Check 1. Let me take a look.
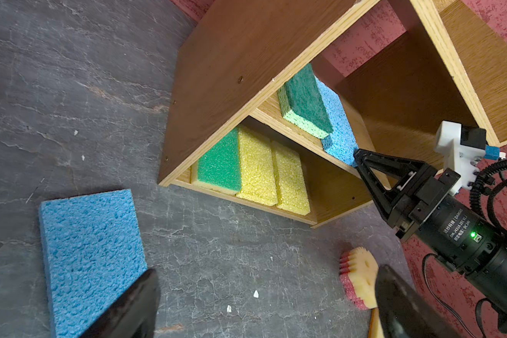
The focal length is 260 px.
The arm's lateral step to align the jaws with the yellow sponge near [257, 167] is 1 centimetre to the left.
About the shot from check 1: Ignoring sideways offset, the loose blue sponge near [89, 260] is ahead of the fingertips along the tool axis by 10 centimetres.
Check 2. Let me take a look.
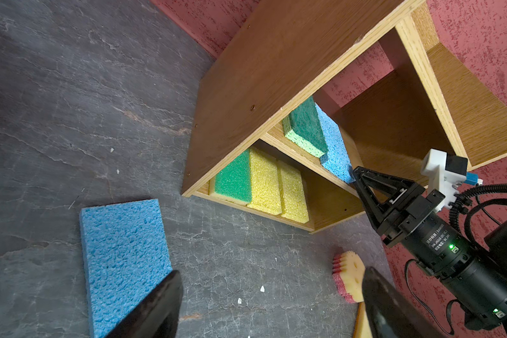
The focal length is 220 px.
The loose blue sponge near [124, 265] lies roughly 21 centimetres from the fingertips.
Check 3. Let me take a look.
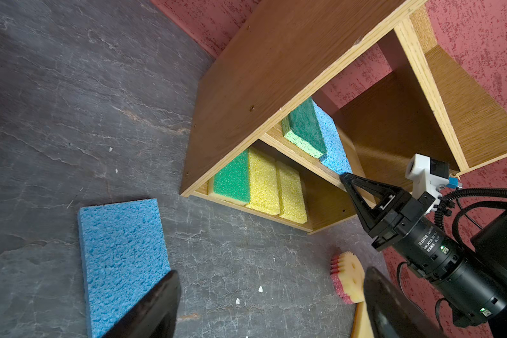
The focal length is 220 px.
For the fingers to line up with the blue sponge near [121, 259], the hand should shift 16 centimetres to the left.
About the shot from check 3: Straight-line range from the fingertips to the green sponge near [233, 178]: 28 centimetres.
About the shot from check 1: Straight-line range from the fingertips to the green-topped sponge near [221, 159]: 28 centimetres.
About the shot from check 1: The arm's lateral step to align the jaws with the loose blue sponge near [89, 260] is 16 centimetres to the left.
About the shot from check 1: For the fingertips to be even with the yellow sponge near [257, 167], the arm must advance 30 centimetres.
